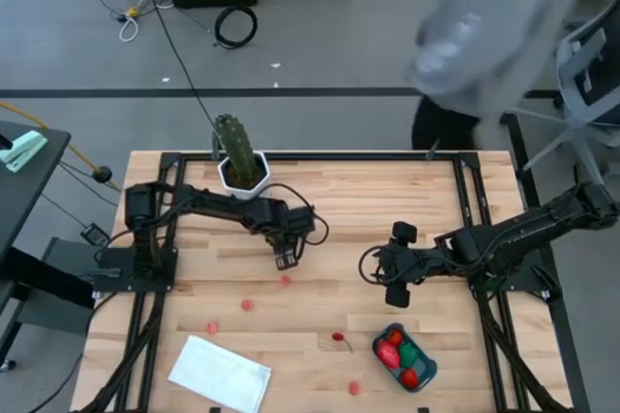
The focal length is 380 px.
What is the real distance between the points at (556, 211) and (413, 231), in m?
0.289
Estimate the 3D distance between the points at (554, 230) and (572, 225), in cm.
4.1
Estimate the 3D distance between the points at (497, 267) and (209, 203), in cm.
68.1
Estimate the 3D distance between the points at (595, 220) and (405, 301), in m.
0.384
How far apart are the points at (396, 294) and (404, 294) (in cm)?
2.7
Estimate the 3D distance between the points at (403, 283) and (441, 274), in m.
0.100
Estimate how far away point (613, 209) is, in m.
0.681
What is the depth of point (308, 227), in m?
0.890
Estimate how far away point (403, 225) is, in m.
0.848
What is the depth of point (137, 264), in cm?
88.8
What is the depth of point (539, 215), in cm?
68.0
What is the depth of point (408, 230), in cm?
85.5
